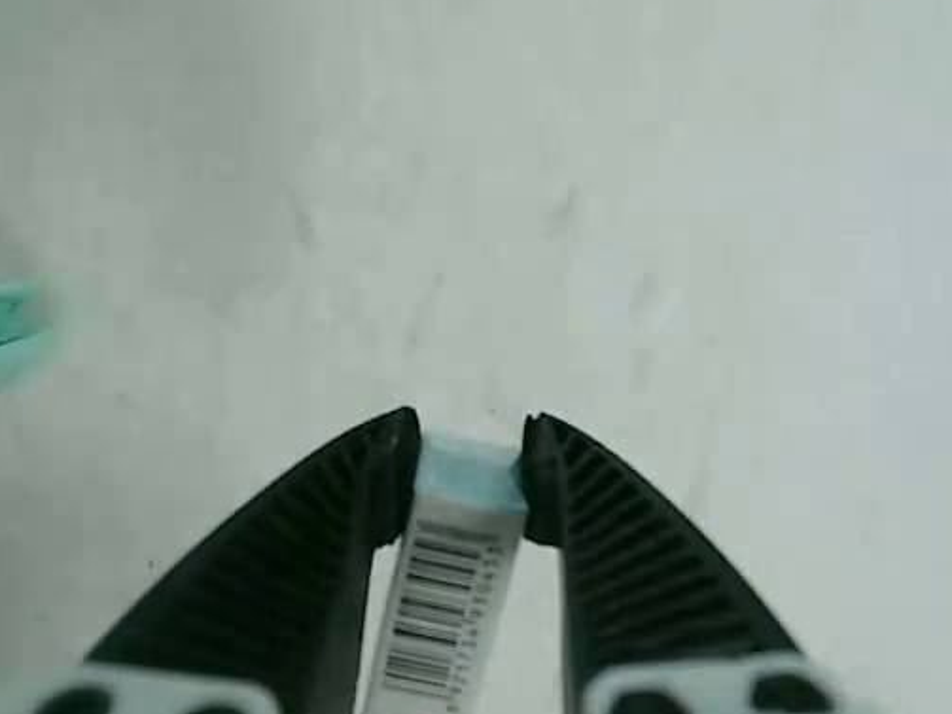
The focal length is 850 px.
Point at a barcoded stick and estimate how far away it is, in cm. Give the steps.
Pixel: (443, 576)
Opposite edges: (388, 591), (499, 618)
Size in pixels = √((499 - 388)² + (618 - 591)²) = 114 px
True size ≈ 1.7 cm
Depth = focal length × true size / size in pixels = 850 × 1.7 / 114 = 12.7 cm
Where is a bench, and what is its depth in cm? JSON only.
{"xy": [667, 97], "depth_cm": 24.6}
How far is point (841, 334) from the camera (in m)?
0.27
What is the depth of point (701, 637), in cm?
8.8
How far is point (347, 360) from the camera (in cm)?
25.7
